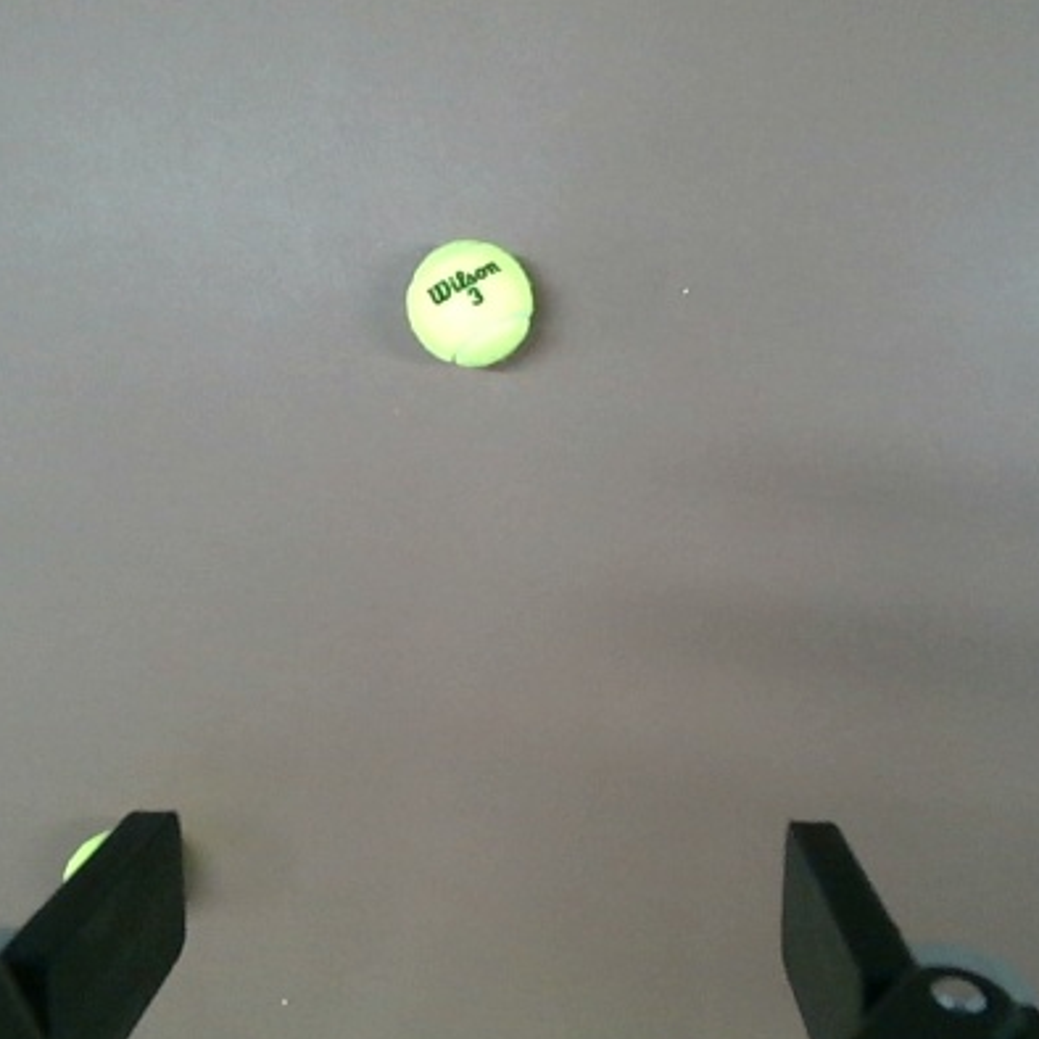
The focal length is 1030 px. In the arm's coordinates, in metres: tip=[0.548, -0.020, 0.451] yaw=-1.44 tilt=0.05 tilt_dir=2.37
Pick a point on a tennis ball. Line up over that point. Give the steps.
Tennis ball: at (468, 296)
Where the gripper would land: (564, 502)
Error right in the picture: about -0.047 m
Error up in the picture: about 0.119 m
Picture right, in the arm's axes = (cos(yaw), sin(yaw)) = (cos(-1.44), sin(-1.44)) = (0.130, -0.991)
Picture up, in the arm's axes = (-sin(yaw), cos(yaw)) = (0.991, 0.130)
Move = error right * picture right + error up * picture up = -0.047 * (0.130, -0.991) + 0.119 * (0.991, 0.130) = (0.112, 0.062) m
Goal = tip + move = (0.548, -0.020) + (0.112, 0.062) = (0.660, 0.042) m
Length of the move = sqrt(0.112^2 + 0.062^2) = 0.128 m
Lined up to begin with (within 0.02 m)? 0.128 >= 0.02, so no
